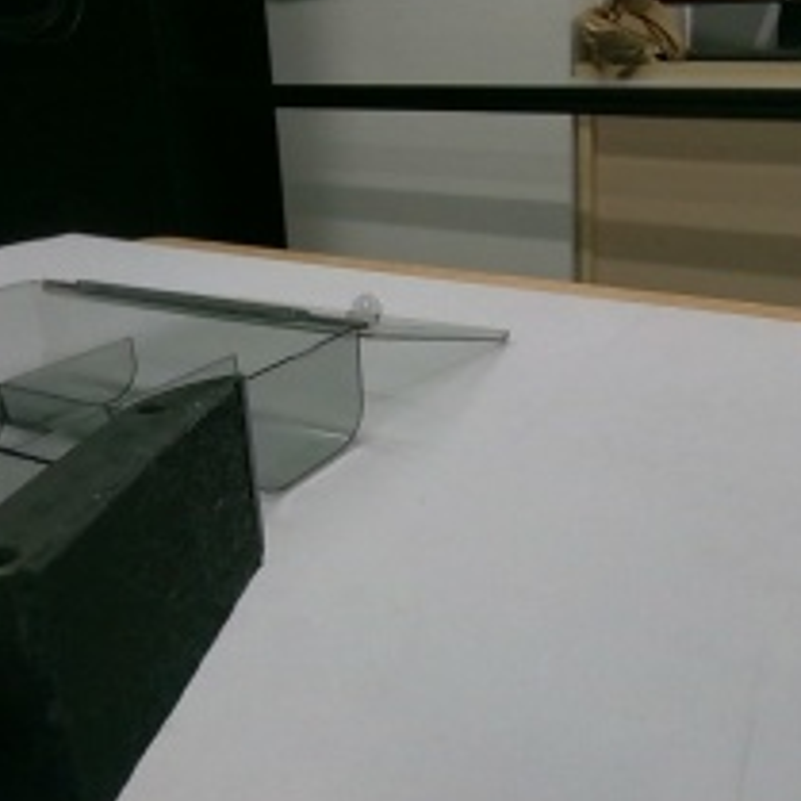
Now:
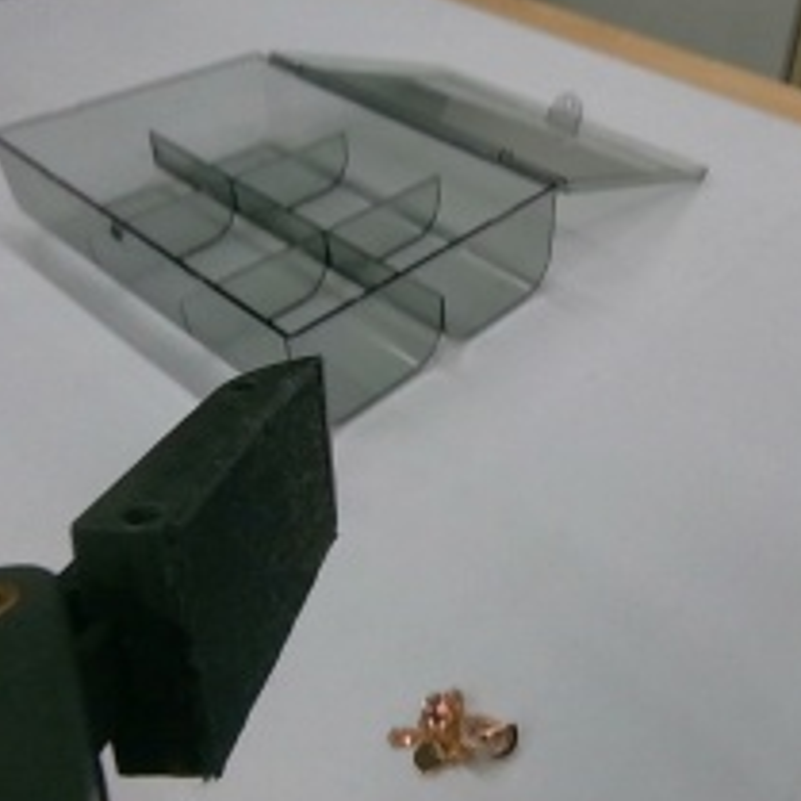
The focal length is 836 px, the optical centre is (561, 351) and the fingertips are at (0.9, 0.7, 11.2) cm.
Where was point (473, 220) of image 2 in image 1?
[273, 358]
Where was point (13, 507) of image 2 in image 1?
out of view
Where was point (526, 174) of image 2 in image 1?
[325, 324]
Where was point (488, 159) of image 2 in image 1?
[284, 322]
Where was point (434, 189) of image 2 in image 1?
[231, 363]
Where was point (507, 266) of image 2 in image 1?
[318, 424]
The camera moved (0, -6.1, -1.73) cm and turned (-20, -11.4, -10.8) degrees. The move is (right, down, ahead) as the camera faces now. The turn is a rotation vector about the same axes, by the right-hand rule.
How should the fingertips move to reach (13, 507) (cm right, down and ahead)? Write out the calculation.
Same point in image 1: out of view, so can't triangulate
Estimated depth ~ 23.6 cm
Right of the camera ~ -15.6 cm
Down from the camera ~ 4.5 cm
From the fingertips = (right, down, depth) - fingertips = (-15.6, 4.5, 23.6) - (0.9, 0.7, 11.2) = (-16.5, 3.8, 12.4) cm
Would the fingertips close on that exact spot? no
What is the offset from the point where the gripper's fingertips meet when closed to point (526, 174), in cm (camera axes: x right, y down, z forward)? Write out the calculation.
Same point in image 1: (325, 324)
Lens distortion: small
Without the rotation = (325, 324) rotated by (20, 11.4, 10.8) degrees = (524, -8)
Shift in y = -8 - 174 = -182 px
Pixels from centre = -8 - 351 = -359 px
Depth = (focal length * move down - pixels from centre * move ahead) / shift = (836 * (-6.1) - (-359) * (-1.73)) / (-182) = (-5099.6 - 621.07) / (-182) = -5720.67 / (-182) = 31.4 cm
Right of the camera = (x - centre x) * depth / focal length = (526 - 561) * 31.4 / 836 = -1.3 cm
Down from the camera = (y - centre y) * depth / focal length = (174 - 351) * 31.4 / 836 = -6.6 cm
From the fingertips = (right, down, depth) - fingertips = (-1.3, -6.6, 31.4) - (0.9, 0.7, 11.2) = (-2.2, -7.3, 20.2) cm
Would the fingertips close on that exact spot? no
